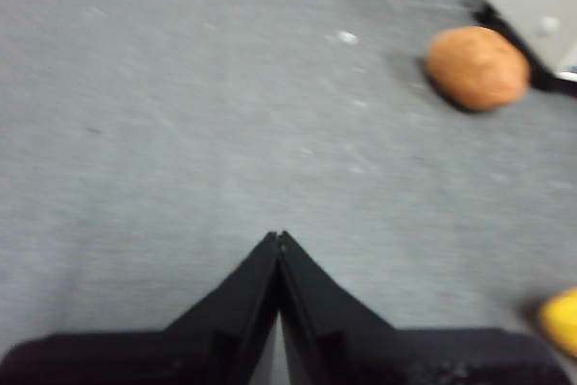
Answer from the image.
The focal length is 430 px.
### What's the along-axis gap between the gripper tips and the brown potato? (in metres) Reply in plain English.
The approach-axis offset between the TCP and the brown potato is 0.25 metres.

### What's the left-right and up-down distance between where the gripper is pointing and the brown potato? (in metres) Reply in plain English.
Along its own axes, the gripper should go toward the brown potato by 0.16 metres to the right and 0.02 metres up.

